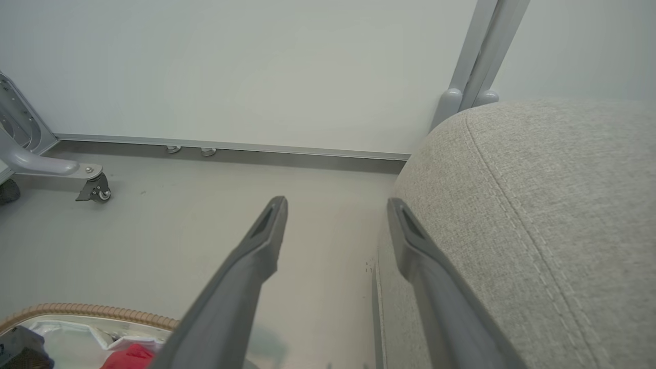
Looking at this photo, would you say pixel x=168, y=224 is nearer to the camera than pixel x=292, y=21? Answer yes or no.

no

Which sits closer to the camera, pixel x=512, y=274 or pixel x=320, y=241, in this frame?

It's pixel x=512, y=274.

depth of pixel x=76, y=325
Use inches.

10.6 inches, roughly.

Tell me which of pixel x=517, y=329 and pixel x=55, y=289 is more distant from the lens.

Pixel x=55, y=289 is the farther one.

